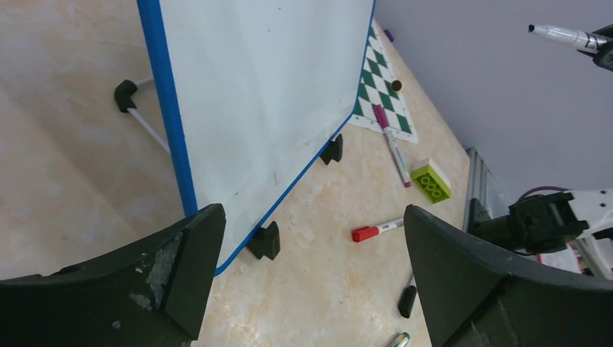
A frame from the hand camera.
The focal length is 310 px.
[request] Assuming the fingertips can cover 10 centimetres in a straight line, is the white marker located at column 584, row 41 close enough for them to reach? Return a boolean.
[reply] false
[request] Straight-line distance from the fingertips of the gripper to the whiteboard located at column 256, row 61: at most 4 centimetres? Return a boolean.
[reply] false
